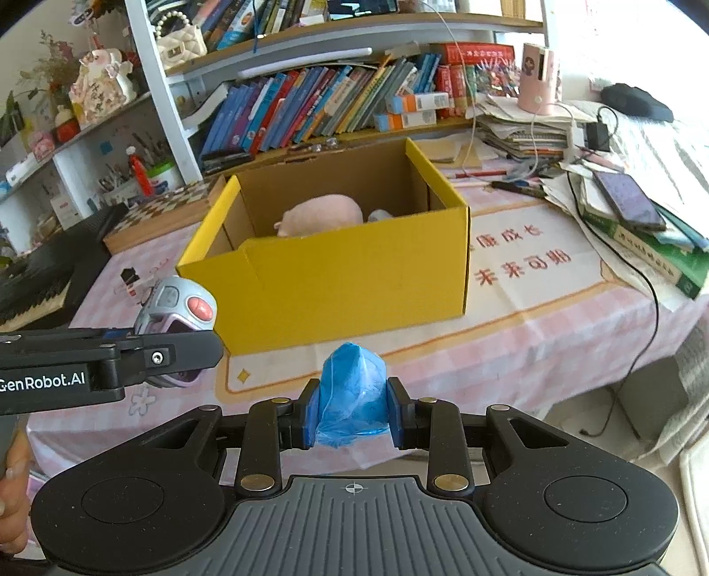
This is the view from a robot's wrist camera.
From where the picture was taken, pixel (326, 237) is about 235 mm away.
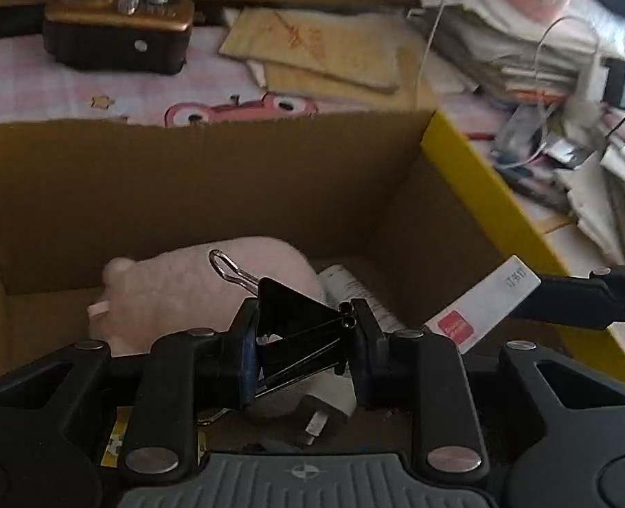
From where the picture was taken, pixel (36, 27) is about 433 mm away.
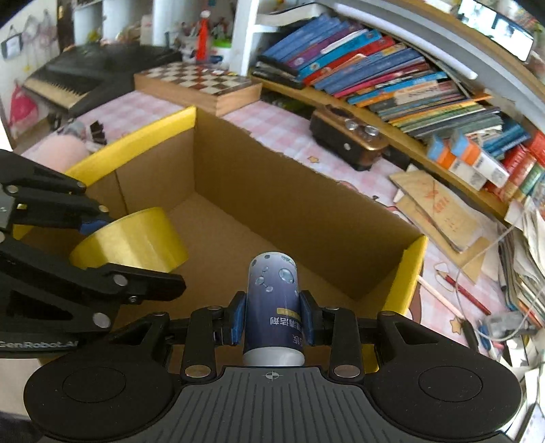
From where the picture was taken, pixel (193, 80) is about 432 mm away.
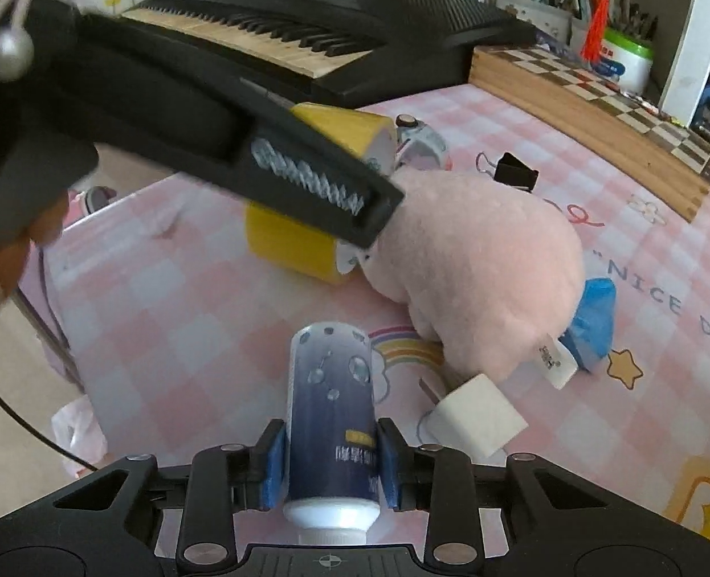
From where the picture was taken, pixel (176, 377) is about 177 mm away.
